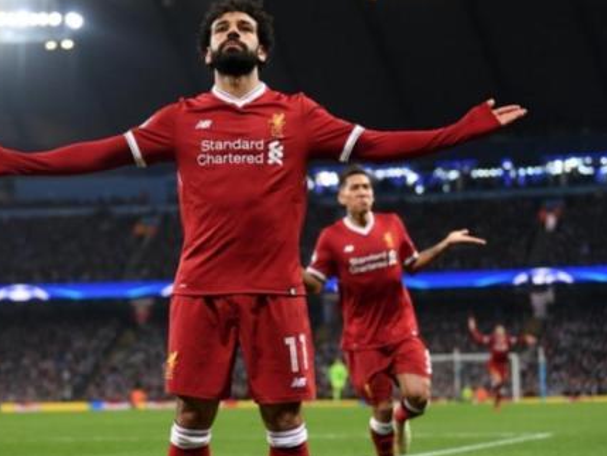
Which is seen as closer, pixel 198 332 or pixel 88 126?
pixel 198 332

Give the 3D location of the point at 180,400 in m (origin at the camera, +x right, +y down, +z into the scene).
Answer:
(-0.61, 0.86, 7.51)

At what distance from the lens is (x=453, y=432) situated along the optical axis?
21.7 m

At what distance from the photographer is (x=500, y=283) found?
48816 millimetres

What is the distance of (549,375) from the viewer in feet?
151

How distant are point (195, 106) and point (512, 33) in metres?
41.3

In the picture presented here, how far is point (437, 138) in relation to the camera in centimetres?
731

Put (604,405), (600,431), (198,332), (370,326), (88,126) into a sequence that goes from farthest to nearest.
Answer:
(88,126), (604,405), (600,431), (370,326), (198,332)

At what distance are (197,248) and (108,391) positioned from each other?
4288 centimetres

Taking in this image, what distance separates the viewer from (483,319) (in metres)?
51.1

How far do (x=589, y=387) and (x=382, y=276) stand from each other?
32840 millimetres

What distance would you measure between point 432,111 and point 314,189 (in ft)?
19.5

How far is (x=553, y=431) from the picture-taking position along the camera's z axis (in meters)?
21.5

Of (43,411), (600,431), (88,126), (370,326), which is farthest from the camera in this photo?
(88,126)

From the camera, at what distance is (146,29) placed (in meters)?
50.8

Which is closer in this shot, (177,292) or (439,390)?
(177,292)

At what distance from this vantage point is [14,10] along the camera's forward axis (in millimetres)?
48924

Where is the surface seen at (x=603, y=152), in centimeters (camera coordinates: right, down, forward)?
(1008, -255, 5111)

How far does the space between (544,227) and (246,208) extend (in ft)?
148

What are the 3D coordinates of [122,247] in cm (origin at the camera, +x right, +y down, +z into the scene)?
(-662, 70, 5500)

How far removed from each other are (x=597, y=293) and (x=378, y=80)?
10173mm

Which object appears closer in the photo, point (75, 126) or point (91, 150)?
point (91, 150)

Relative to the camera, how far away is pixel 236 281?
7385 millimetres
